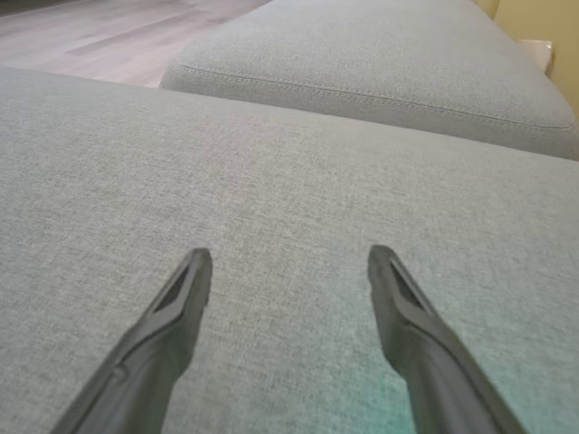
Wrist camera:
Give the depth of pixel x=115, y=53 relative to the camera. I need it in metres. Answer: 1.670 metres.
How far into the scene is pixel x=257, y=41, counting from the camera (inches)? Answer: 21.0 inches.
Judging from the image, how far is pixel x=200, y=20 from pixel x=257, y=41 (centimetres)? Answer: 208.6 centimetres.
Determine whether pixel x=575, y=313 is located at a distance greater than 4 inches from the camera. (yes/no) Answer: Yes.
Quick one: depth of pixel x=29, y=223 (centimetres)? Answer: 14.7 centimetres.
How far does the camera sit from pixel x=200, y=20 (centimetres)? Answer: 233.1 centimetres.
